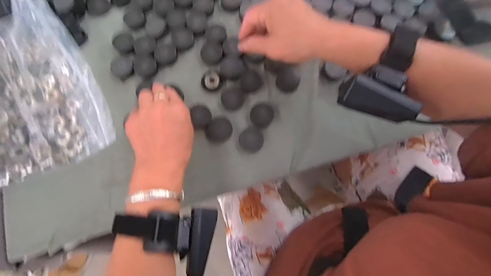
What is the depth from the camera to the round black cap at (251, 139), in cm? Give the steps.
Edges: (251, 125), (251, 153)
True size across the view: about 3.9 cm
Size in the image = 153 - 125 = 28 px
Focal length: about 240 px
Distance from the camera = focal length * true size / size in the image = 240 * 3.9 / 28 = 33.4 cm
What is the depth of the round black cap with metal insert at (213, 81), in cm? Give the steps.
Edges: (200, 81), (222, 81)
True size across the view: about 3.3 cm
Size in the image = 222 - 200 = 22 px
Distance from the camera = focal length * true size / size in the image = 240 * 3.3 / 22 = 36.0 cm
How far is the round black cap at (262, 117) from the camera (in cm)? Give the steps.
Edges: (262, 102), (262, 128)
True size across the view: about 3.7 cm
Size in the image = 128 - 102 = 26 px
Distance from the camera = focal length * true size / size in the image = 240 * 3.7 / 26 = 34.2 cm
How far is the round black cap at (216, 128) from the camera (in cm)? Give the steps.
Edges: (204, 129), (232, 129)
True size across the view: about 3.9 cm
Size in the image = 232 - 204 = 28 px
Distance from the camera = focal length * true size / size in the image = 240 * 3.9 / 28 = 33.4 cm
